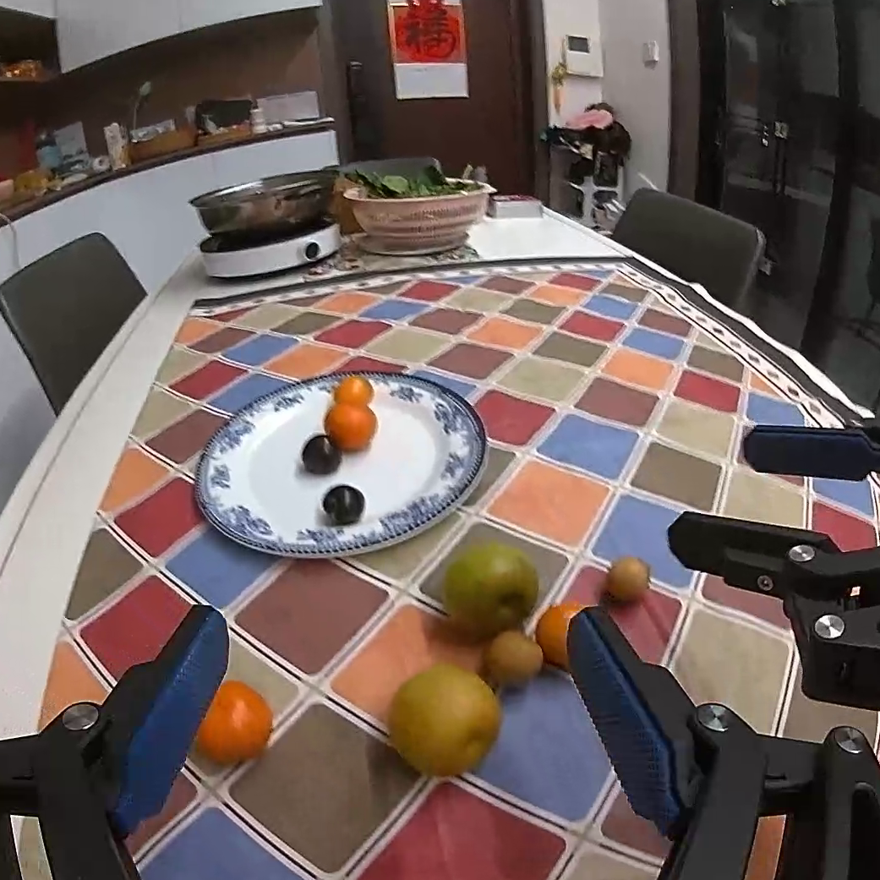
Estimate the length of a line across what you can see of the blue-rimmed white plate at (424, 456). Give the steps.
True size ≈ 21.3 cm
Opposite edges: (197, 473), (485, 457)
Size in the image = √((485 − 197)² + (473 − 457)²) = 288 px
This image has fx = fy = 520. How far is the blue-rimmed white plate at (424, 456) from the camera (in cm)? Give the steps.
Distance from the camera = focal length × true size ÷ size in the image = 520 × 21.3 ÷ 288 = 38.5 cm
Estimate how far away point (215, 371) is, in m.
0.532
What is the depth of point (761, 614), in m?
0.246
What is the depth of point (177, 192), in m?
1.620
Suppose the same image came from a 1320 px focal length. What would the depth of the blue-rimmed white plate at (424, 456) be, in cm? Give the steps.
Distance from the camera = focal length × true size ÷ size in the image = 1320 × 21.3 ÷ 288 = 97.6 cm
